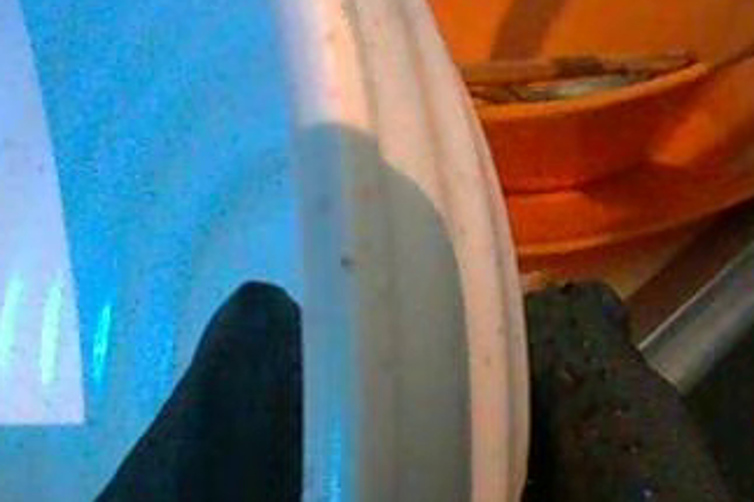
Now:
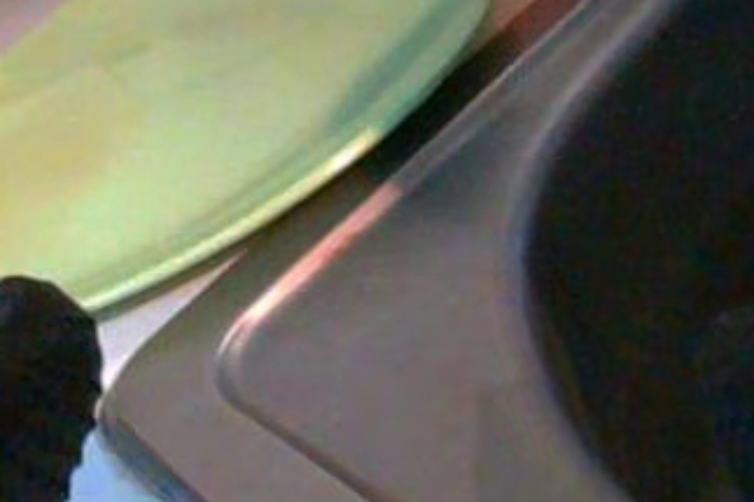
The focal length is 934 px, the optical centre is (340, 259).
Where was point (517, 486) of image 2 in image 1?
out of view
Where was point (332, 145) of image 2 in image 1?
out of view
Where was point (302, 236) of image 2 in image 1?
out of view
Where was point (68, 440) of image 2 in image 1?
on the gripper
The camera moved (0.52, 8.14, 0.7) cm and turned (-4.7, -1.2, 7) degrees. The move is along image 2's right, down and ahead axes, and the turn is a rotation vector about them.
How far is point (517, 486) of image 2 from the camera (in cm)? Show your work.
Match in image 1: out of view, so can't triangulate
Estimated depth ≈ 15.2 cm
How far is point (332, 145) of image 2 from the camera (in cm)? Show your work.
Match in image 1: out of view, so can't triangulate
Estimated depth ≈ 23.4 cm
